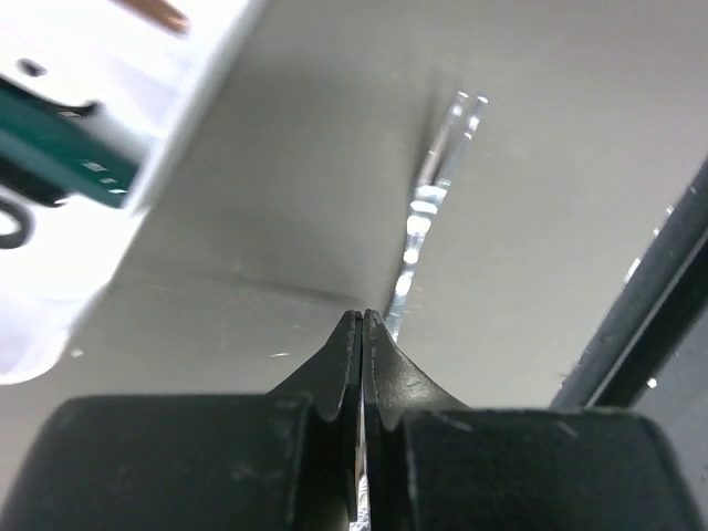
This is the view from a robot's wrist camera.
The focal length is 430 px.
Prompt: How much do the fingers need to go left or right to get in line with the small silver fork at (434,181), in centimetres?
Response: 2.3cm to the right.

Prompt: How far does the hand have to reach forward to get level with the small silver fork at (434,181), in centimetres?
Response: 2.8cm.

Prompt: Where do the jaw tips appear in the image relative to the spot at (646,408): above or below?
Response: Above.

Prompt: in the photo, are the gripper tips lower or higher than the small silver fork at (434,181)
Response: Lower.

